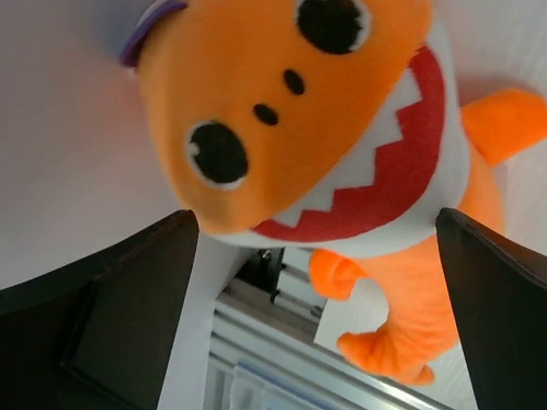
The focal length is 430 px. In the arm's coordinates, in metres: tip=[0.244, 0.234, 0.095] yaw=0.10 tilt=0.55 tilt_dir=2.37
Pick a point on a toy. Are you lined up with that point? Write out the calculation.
Toy: pixel (308, 126)
Spot straight below the gripper: (315, 221)
Error right in the picture ≈ 0.001 m
Error up in the picture ≈ 0.038 m
Picture right, in the arm's axes = (cos(yaw), sin(yaw)) = (cos(0.10), sin(0.10)) = (0.995, 0.100)
Picture up, in the arm's axes = (-sin(yaw), cos(yaw)) = (-0.100, 0.995)
Move = error right × picture right + error up × picture up = 0.001 × (0.995, 0.100) + 0.038 × (-0.100, 0.995) = (-0.003, 0.038) m
New position = tip + move = (0.244, 0.234) + (-0.003, 0.038) = (0.241, 0.272) m
Distance to move = √((-0.003)² + 0.038²) = 0.038 m
Lined up (within 0.02 m)? 0.038 ≥ 0.02, so no
